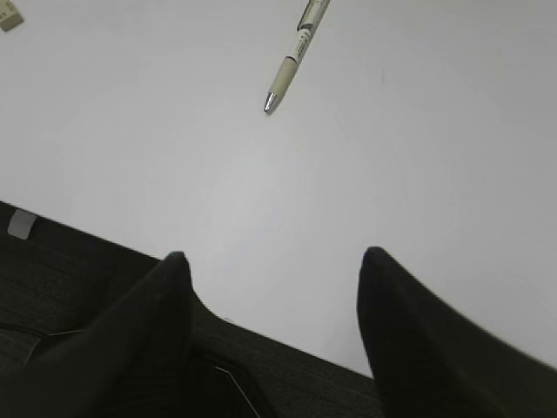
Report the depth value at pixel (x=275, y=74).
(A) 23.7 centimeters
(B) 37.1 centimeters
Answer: B
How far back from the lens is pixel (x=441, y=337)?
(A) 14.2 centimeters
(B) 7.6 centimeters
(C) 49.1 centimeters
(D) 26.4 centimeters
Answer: B
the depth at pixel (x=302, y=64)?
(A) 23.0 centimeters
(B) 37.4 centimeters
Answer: B
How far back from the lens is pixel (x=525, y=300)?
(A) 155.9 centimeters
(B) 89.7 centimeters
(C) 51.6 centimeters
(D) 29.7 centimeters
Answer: D
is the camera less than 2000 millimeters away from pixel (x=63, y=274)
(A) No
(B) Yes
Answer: B
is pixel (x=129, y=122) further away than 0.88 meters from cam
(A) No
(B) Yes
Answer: A
